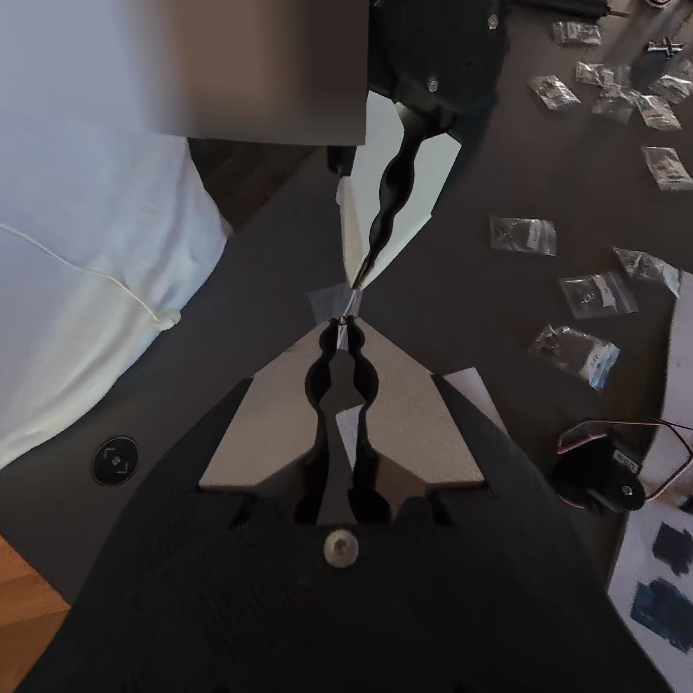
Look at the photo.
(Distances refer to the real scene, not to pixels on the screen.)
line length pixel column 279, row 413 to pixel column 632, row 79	58.8 centimeters.
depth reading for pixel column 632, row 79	36.4 centimeters.
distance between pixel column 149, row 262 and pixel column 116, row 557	20.7 centimeters.
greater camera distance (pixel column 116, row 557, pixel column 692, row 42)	Pixel column 692, row 42.
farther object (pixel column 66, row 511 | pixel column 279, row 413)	Pixel column 66, row 511.
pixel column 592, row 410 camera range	23.2 centimeters.
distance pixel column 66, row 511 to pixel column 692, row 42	86.0 centimeters.
